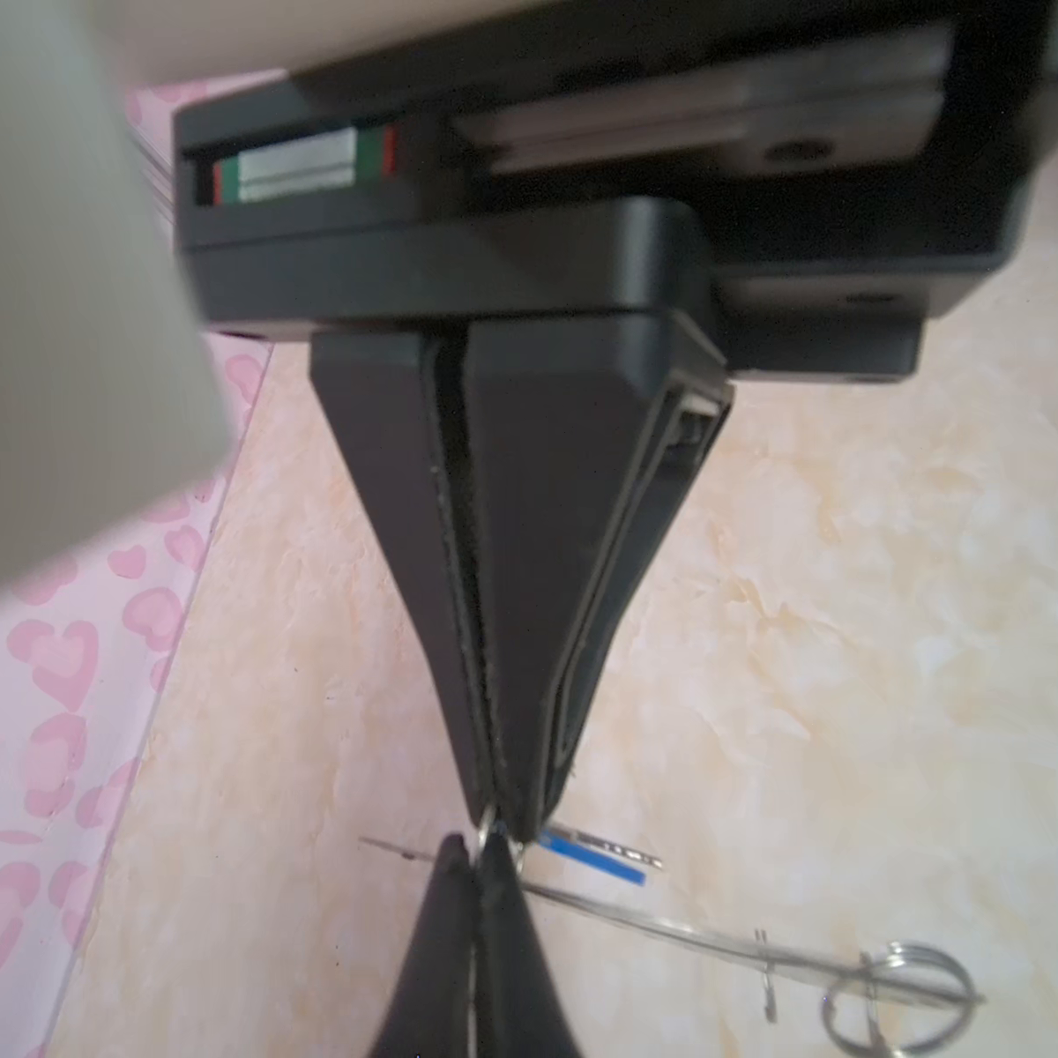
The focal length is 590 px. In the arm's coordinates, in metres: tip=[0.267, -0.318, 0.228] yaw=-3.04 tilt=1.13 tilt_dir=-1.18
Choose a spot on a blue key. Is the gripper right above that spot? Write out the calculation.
Blue key: pixel (595, 860)
Where the gripper would land: (744, 911)
Offset right in the picture: about -0.065 m
Offset up in the picture: about 0.021 m
Picture right, in the arm's axes = (cos(yaw), sin(yaw)) = (cos(-3.04), sin(-3.04)) = (-0.995, -0.101)
Picture up, in the arm's axes = (-sin(yaw), cos(yaw)) = (0.101, -0.995)
Move = offset right * picture right + offset up * picture up = -0.065 * (-0.995, -0.101) + 0.021 * (0.101, -0.995) = (0.067, -0.014) m
Target = tip + move = (0.267, -0.318) + (0.067, -0.014) = (0.334, -0.332) m
Length of the move = sqrt(0.067^2 + (-0.014)^2) = 0.068 m
Lined up (within 0.02 m)? 0.068 >= 0.02, so no
